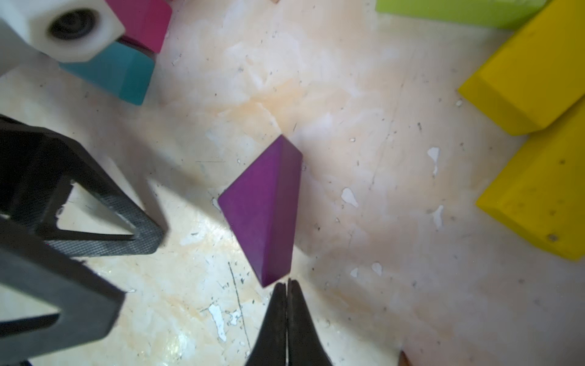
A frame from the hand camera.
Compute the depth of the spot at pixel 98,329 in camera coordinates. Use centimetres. I'd say 7.0 cm.
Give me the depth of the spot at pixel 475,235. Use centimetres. 9.4 cm from the camera.
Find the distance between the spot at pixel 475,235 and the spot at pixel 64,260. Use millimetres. That's roughly 163 mm.
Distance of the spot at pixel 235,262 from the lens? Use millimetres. I'd say 123 mm.
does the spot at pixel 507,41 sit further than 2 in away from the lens yes
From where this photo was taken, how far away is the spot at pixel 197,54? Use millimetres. Roughly 129 mm.
